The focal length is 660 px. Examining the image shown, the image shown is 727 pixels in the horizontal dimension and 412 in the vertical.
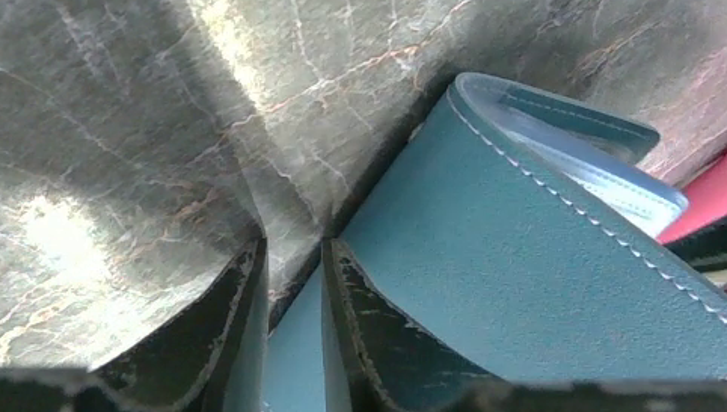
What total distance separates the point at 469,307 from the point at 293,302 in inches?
2.10

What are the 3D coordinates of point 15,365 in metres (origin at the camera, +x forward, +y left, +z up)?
(0.133, 0.073, -0.034)

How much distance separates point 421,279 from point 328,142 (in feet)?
0.12

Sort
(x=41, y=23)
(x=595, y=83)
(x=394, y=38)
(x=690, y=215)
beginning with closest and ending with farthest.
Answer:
(x=41, y=23)
(x=394, y=38)
(x=595, y=83)
(x=690, y=215)

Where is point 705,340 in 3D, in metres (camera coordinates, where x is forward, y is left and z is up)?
(0.124, -0.061, -0.024)

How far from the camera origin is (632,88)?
0.19 m

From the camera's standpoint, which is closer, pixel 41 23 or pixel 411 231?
pixel 41 23

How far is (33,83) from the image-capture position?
3.35 inches

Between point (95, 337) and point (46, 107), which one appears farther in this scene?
point (95, 337)

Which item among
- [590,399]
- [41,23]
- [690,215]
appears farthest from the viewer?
[690,215]

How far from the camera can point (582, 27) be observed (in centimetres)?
15.3

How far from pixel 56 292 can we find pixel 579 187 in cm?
10.1

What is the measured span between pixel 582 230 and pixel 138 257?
8.6 centimetres

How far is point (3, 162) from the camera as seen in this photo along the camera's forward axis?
9.2 centimetres

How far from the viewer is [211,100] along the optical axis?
0.348 feet

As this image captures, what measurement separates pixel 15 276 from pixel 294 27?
67 millimetres

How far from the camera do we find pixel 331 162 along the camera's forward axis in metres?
0.14

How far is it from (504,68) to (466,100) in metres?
0.02

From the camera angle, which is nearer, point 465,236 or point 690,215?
point 465,236

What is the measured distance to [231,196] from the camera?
0.424 ft

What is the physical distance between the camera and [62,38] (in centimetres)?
8.3

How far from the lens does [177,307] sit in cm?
15.0

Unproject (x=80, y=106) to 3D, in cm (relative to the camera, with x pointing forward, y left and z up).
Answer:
(9.2, 4.2, 1.5)
